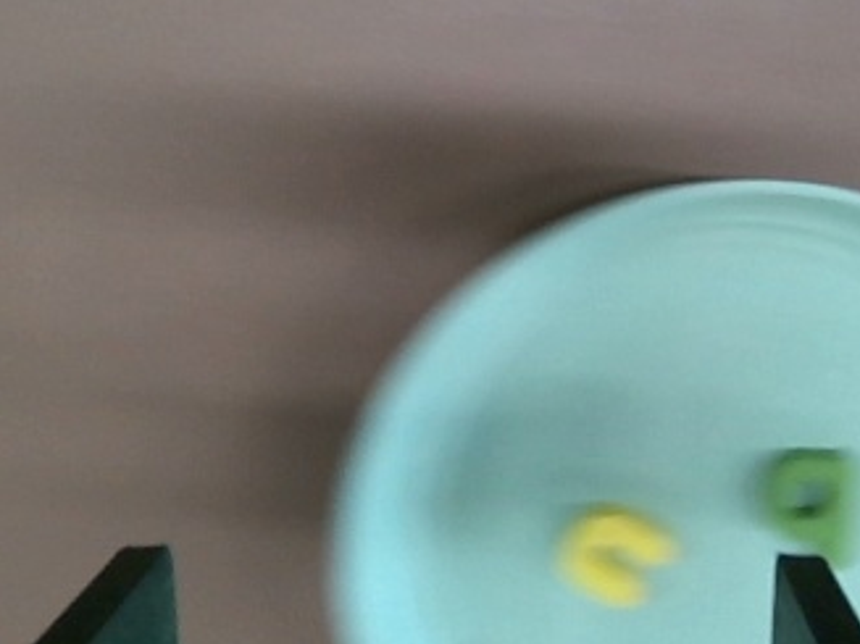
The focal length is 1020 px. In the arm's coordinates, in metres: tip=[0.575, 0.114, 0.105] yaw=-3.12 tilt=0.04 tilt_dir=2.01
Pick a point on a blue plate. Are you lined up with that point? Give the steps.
Blue plate: at (677, 337)
Spot straight below the gripper: (498, 384)
Gap right in the picture ≈ 0.046 m
Gap up in the picture ≈ 0.011 m
Picture right, in the arm's axes = (cos(yaw), sin(yaw)) = (cos(-3.12), sin(-3.12)) = (-1.000, -0.022)
Picture up, in the arm's axes = (-sin(yaw), cos(yaw)) = (0.022, -1.000)
Move = gap right × picture right + gap up × picture up = 0.046 × (-1.000, -0.022) + 0.011 × (0.022, -1.000) = (-0.046, -0.012) m
New position = tip + move = (0.575, 0.114) + (-0.046, -0.012) = (0.529, 0.102) m
Distance to move = √((-0.046)² + (-0.012)²) = 0.048 m
Lined up (within 0.02 m)? 0.048 ≥ 0.02, so no
